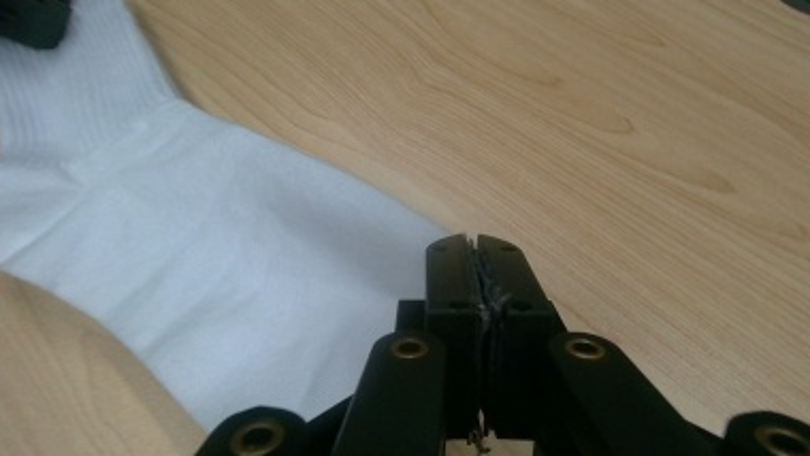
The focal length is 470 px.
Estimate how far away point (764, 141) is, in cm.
21.8
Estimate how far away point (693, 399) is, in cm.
16.4
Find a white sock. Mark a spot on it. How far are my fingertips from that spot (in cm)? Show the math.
Where the fingertips would meet: at (460, 282), depth ≈ 11.2 cm
White sock: at (237, 256), depth ≈ 17.9 cm
Ahead = object depth - fingertip depth = 17.9 - 11.2 = 6.7 cm
Right of the fingertips ≈ -8.1 cm
Down from the fingertips ≈ -0.6 cm
Straight-line distance = sqrt(ahead^2 + right^2 + down^2) = sqrt(6.7^2 + (-8.1)^2 + (-0.6)^2) = 10.5 cm
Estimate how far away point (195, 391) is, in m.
0.157
